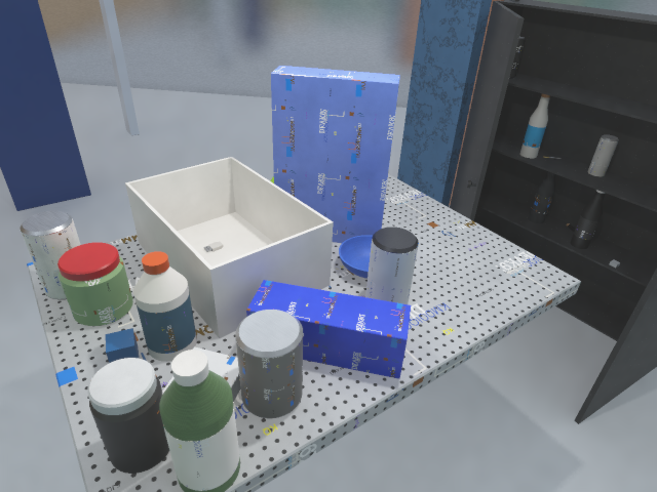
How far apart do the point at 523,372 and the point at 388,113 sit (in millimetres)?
1111

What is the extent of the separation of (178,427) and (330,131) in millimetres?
503

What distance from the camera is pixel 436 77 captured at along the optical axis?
1643mm

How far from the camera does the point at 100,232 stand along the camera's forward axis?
2057 millimetres

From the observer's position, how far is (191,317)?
60.1cm

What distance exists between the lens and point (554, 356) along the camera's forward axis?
5.035 feet

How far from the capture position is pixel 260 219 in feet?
2.808

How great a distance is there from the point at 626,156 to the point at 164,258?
1.589 metres

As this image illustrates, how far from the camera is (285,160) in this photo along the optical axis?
0.781 metres

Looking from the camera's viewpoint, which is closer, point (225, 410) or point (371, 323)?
point (225, 410)

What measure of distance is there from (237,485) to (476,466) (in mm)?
931

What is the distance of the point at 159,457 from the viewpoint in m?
0.477

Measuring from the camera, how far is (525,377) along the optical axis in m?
1.452

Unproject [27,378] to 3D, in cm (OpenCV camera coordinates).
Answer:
(-90.2, 39.8, 137.4)

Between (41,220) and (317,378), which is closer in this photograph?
(317,378)

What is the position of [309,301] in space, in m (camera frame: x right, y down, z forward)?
(-0.025, 0.074, 0.604)

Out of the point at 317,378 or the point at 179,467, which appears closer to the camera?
the point at 179,467

